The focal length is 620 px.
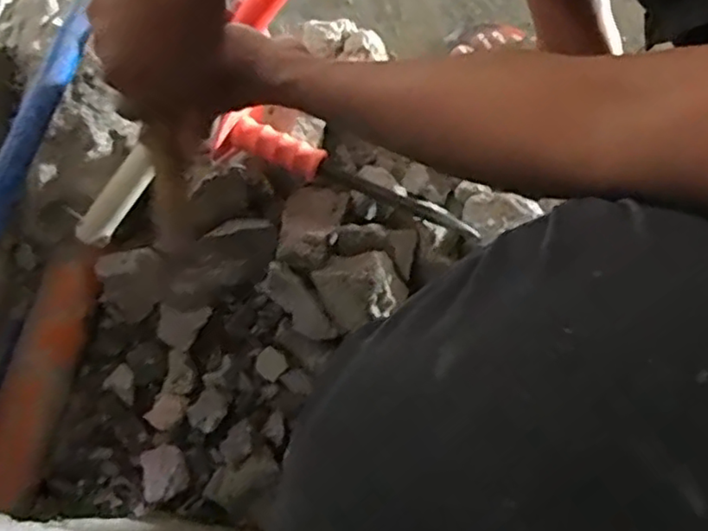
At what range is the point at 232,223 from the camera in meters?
0.581

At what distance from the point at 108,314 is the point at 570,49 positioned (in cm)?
47.7

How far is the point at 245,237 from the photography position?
0.570m

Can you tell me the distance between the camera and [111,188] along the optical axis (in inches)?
20.67

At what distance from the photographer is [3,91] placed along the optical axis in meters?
0.523

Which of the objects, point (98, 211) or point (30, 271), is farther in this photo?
point (30, 271)

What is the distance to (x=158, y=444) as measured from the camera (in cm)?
56.2

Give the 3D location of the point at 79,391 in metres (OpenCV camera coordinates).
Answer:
(-0.248, 0.114, 0.570)

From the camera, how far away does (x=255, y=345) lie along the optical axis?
58.6 centimetres

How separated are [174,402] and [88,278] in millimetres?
138

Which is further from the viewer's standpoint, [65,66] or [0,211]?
[65,66]

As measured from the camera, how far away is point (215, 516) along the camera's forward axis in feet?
1.756

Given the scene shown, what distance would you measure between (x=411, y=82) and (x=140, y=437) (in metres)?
0.399

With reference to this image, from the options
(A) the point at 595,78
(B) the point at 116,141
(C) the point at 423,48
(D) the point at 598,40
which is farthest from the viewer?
(C) the point at 423,48

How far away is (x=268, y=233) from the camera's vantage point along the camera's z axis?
575mm

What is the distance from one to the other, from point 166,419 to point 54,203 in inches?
8.43

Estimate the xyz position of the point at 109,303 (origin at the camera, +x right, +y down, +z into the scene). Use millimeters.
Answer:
(-232, 36, 597)

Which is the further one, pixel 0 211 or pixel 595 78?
pixel 0 211

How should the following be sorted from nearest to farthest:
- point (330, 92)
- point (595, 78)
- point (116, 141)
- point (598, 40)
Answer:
point (595, 78) → point (330, 92) → point (598, 40) → point (116, 141)

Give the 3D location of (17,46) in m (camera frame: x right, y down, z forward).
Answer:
(-0.273, -0.178, 0.514)

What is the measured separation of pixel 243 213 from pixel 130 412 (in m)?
0.209

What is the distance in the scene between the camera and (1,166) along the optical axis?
41.7 cm

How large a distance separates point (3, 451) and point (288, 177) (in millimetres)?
344
